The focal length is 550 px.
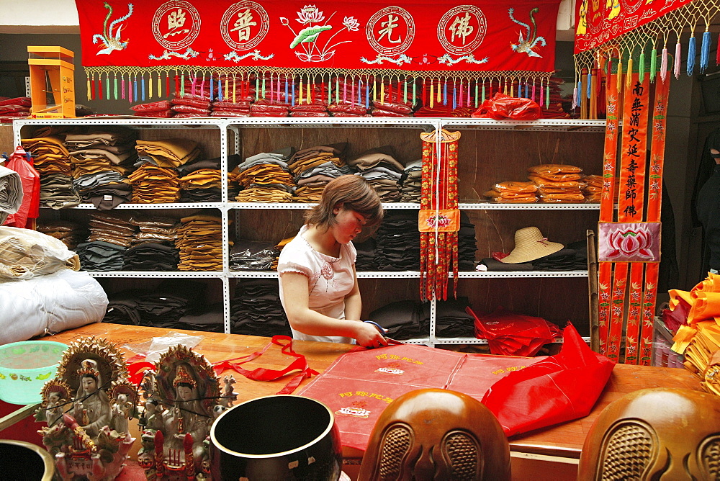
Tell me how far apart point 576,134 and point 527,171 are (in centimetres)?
47

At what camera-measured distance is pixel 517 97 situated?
12.0ft

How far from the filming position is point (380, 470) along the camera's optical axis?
21.6 inches

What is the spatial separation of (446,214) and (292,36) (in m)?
1.55

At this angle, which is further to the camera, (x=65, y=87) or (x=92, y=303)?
(x=65, y=87)

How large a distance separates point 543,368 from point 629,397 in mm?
875

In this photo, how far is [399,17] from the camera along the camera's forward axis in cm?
363

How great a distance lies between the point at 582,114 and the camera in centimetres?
370

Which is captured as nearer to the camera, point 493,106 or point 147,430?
point 147,430

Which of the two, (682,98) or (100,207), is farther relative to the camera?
(682,98)

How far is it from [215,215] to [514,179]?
224 cm

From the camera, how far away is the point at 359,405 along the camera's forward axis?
1.27 meters

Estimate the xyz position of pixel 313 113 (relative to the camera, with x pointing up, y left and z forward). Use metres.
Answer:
(0.85, 0.31, 3.68)

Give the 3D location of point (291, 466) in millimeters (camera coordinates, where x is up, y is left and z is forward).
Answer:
(-233, 71, 565)

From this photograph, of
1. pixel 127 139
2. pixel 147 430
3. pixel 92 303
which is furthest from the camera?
pixel 127 139

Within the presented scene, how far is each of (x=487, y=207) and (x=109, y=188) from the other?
2.51 m

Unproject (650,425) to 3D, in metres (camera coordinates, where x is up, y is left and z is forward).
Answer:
(-0.16, -0.24, 0.46)

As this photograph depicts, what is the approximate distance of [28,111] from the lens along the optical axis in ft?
12.6

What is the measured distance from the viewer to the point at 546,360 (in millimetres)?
1464

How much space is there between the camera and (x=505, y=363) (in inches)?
61.6

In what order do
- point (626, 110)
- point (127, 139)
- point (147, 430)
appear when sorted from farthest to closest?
1. point (127, 139)
2. point (626, 110)
3. point (147, 430)

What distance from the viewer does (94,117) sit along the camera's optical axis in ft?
12.1

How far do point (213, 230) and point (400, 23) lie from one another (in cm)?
187
